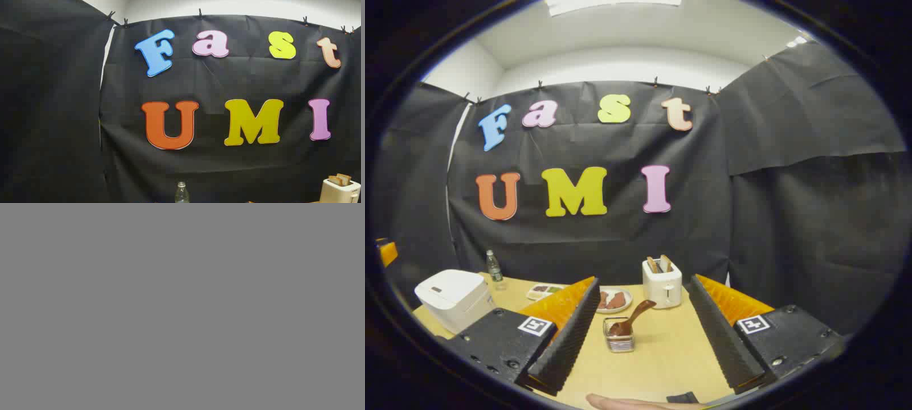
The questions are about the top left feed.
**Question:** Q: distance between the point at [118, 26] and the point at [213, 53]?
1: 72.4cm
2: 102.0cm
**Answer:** 1

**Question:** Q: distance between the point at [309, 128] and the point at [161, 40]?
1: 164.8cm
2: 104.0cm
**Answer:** 2

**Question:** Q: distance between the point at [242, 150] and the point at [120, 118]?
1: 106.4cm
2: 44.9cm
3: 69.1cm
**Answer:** 3

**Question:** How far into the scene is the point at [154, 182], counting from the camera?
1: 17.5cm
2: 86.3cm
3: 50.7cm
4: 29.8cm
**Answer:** 2

